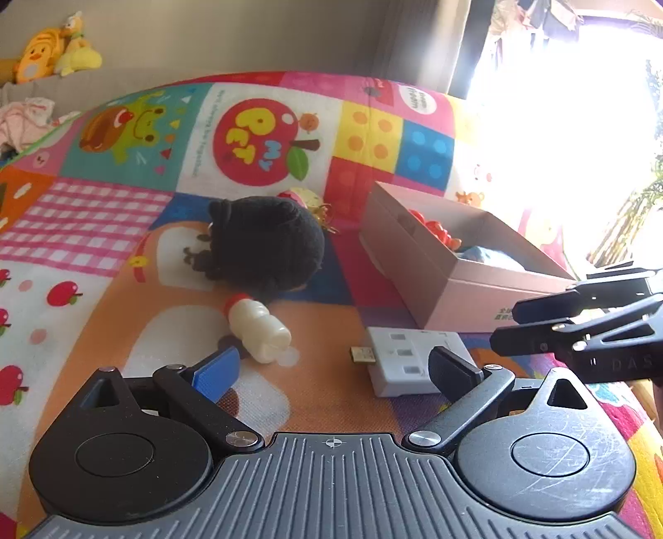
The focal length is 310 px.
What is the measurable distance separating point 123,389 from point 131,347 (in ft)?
0.339

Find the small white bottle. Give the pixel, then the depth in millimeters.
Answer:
(259,330), 170 millimeters

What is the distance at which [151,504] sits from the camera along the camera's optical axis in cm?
3.6

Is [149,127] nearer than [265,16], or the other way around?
[149,127]

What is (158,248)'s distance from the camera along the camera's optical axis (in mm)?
251

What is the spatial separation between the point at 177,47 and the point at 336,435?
135.6 centimetres

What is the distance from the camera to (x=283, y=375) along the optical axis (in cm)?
17.5

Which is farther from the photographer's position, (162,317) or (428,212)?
(428,212)

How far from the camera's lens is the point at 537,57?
1.740 metres

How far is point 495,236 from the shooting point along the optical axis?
402 mm

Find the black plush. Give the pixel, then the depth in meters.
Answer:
(267, 243), 0.206 meters

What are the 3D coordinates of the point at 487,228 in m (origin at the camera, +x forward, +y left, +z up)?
(0.420, -0.234, 0.068)

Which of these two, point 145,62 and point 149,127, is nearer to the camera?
point 149,127

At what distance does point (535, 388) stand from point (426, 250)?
17.6cm

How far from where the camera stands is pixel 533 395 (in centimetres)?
7.9

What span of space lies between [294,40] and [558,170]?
3.469 feet

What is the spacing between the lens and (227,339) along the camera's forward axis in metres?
0.187

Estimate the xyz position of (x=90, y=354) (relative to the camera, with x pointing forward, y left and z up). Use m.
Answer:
(0.139, 0.144, -0.048)

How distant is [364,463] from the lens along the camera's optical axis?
0.177ft
